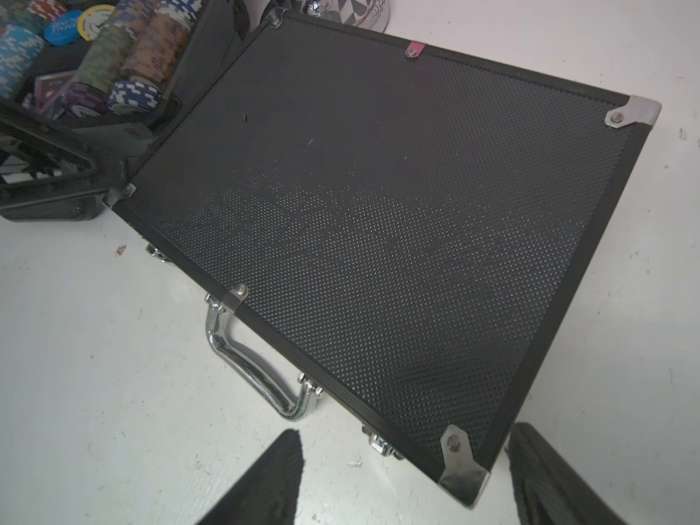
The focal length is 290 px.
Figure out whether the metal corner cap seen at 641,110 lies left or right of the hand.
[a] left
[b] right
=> [b] right
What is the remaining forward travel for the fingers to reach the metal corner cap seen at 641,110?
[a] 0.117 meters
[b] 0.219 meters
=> [a] 0.117 meters
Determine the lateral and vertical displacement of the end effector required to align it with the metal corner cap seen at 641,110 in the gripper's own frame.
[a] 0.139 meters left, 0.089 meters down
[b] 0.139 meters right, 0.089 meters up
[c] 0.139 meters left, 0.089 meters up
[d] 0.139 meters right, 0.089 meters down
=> [b] 0.139 meters right, 0.089 meters up
